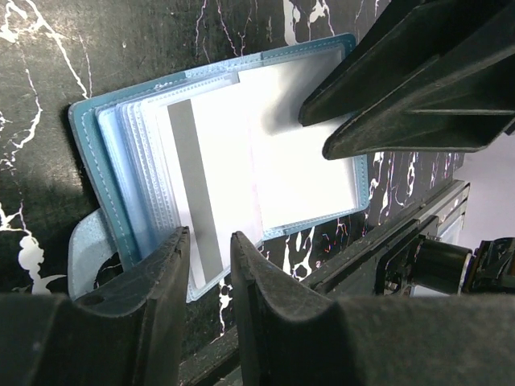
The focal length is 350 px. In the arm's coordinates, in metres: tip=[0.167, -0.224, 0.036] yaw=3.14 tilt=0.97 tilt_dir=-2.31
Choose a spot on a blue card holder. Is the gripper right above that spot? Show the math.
Blue card holder: pixel (125, 144)
Spot straight below the gripper: (193, 232)
Error right in the image: about -0.029 m
Error up in the image: about 0.040 m
Image right, in the arm's axes = (cos(yaw), sin(yaw)) = (cos(3.14), sin(3.14)) = (-1.000, 0.002)
Image up, in the arm's axes = (-sin(yaw), cos(yaw)) = (-0.002, -1.000)
Move = error right * image right + error up * image up = -0.029 * (-1.000, 0.002) + 0.040 * (-0.002, -1.000) = (0.029, -0.040) m
Goal = tip + move = (0.167, -0.224) + (0.029, -0.040) = (0.196, -0.264) m
Length of the move = sqrt(0.029^2 + (-0.040)^2) = 0.049 m
Lined up (within 0.02 m)? 0.049 >= 0.02, so no
